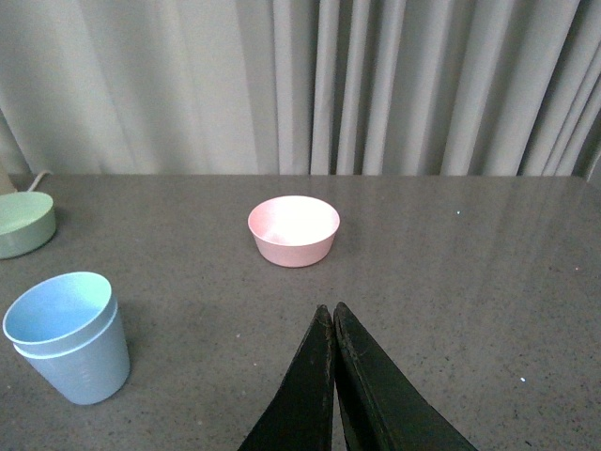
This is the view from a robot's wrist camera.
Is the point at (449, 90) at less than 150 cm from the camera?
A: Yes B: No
A
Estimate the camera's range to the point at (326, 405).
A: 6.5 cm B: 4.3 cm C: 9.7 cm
A
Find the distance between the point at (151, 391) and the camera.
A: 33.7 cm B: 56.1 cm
A
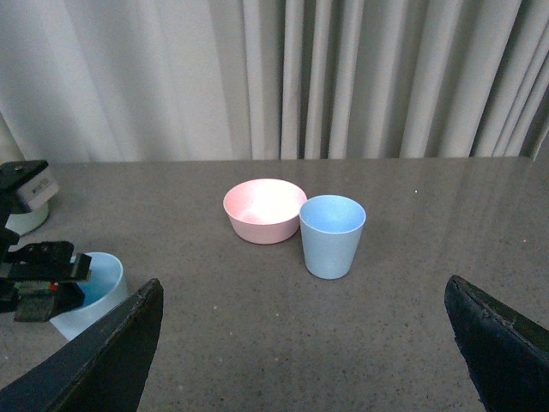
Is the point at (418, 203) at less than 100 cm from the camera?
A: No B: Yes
B
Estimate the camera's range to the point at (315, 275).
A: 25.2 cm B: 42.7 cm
B
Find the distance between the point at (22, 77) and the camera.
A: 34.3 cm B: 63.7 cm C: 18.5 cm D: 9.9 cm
B
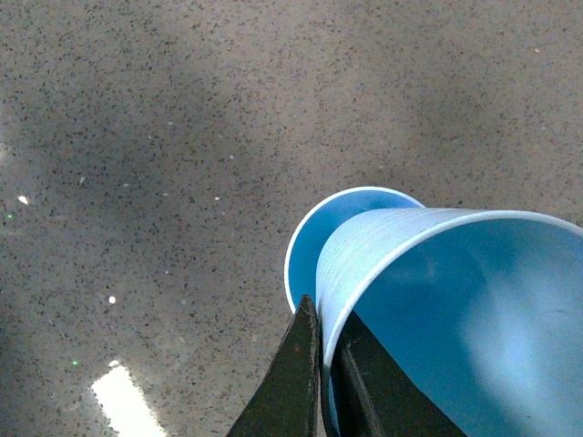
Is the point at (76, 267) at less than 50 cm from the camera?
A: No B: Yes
B
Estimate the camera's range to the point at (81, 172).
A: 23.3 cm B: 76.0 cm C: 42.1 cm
A
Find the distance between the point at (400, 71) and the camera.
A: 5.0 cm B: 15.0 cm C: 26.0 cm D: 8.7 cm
C
